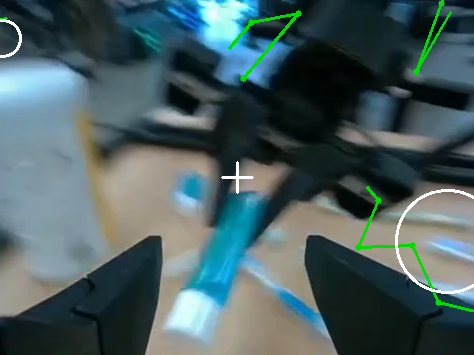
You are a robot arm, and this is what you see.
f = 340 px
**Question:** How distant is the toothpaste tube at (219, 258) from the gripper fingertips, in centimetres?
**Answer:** 5.4

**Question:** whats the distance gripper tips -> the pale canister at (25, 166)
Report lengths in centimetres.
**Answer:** 24.0

